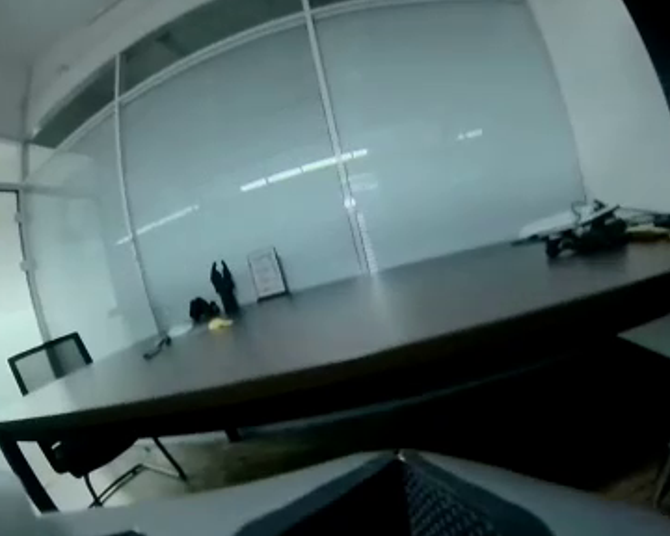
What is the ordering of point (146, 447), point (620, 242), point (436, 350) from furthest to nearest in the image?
point (146, 447) > point (620, 242) > point (436, 350)

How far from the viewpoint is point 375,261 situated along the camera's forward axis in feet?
4.62

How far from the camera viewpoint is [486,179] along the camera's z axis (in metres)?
1.28

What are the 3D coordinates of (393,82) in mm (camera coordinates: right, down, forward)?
(263, -969, 1336)

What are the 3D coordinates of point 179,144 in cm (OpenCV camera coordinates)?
(-90.4, -71.9, 154.8)

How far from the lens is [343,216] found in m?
1.43

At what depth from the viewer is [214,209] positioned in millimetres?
1532

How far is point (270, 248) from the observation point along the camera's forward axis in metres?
1.41

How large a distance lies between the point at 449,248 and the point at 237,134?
1.27m

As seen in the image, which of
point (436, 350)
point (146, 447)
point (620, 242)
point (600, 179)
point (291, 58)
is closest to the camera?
point (436, 350)

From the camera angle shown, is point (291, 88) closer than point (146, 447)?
Yes

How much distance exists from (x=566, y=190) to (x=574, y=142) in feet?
0.97

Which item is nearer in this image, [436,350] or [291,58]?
[436,350]

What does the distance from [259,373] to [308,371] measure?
0.06 m

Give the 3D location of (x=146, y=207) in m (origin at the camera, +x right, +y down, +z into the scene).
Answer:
(-1.136, -0.382, 1.607)

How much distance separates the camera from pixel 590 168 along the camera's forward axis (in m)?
1.09

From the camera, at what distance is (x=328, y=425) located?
56.85 inches

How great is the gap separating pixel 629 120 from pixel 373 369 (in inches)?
60.50

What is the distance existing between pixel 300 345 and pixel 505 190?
138.6 cm

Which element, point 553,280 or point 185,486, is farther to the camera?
point 185,486

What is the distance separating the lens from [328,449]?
1224 millimetres

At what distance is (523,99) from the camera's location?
121.4 centimetres

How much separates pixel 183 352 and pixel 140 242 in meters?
1.43
